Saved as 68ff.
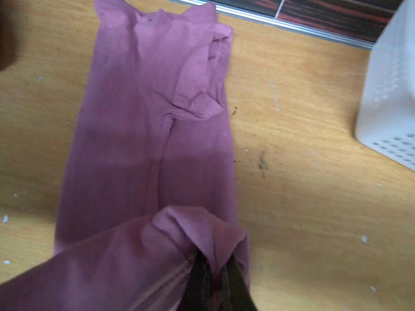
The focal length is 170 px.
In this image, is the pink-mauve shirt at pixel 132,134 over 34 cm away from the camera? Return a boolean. False
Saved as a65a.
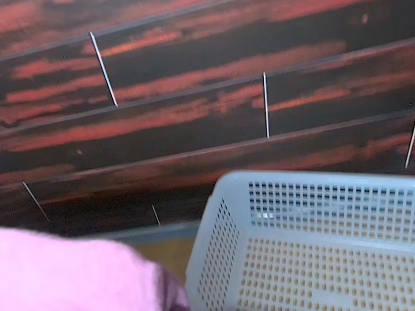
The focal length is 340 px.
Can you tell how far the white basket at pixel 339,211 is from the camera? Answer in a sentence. The white basket at pixel 339,211 sits 56.6 cm from the camera.
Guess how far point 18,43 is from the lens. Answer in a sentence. The camera is separated from point 18,43 by 41.5 cm.
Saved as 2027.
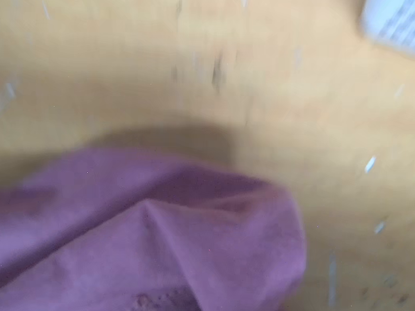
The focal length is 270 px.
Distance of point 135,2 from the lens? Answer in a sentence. Relative to the camera, point 135,2 sits at a depth of 25.1 cm.
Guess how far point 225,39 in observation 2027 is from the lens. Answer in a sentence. From where the picture was taken, point 225,39 in observation 2027 is about 24.0 cm away.
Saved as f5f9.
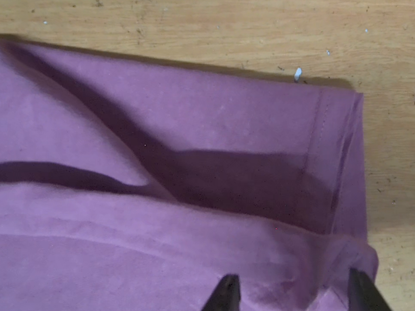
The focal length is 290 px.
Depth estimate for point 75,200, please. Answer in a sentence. Measured from the camera, point 75,200 is 16.8 cm away.
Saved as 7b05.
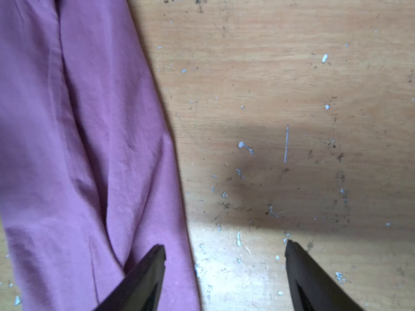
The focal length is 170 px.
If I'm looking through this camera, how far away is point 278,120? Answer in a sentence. In camera coordinates, point 278,120 has a depth of 16.0 cm.
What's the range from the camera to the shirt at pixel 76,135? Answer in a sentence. The camera sees the shirt at pixel 76,135 at a depth of 17.0 cm.
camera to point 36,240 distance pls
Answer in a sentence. Measured from the camera, point 36,240 is 17.1 cm away.
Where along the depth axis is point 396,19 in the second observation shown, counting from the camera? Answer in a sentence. The z-distance from the camera to point 396,19 in the second observation shown is 46.3 cm.
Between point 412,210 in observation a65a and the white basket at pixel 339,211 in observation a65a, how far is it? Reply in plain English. Straight-line distance, the white basket at pixel 339,211 in observation a65a to point 412,210 in observation a65a: 9.1 cm.
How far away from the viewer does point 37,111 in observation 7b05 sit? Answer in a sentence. The distance from the camera to point 37,111 in observation 7b05 is 18.1 cm.
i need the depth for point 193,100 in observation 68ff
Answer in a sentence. Point 193,100 in observation 68ff sits 22.1 cm from the camera.
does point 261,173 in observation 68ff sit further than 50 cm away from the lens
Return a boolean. False
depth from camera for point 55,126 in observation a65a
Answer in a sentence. The image puts point 55,126 in observation a65a at a depth of 50.0 cm.
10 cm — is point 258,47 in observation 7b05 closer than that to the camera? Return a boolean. False
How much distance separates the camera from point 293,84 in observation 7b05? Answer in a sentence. The z-distance from the camera to point 293,84 in observation 7b05 is 16.1 cm.
